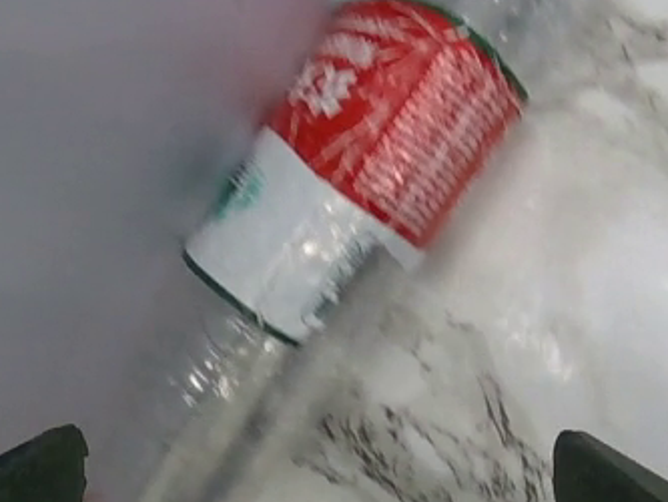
Give the lateral move that would center the gripper on the bottle at pixel [412, 87]. A rough figure will do.
2 centimeters right
How far forward of the tool tip is the bottle at pixel [412, 87], along the tool axis? A rough figure will do.
8 centimeters
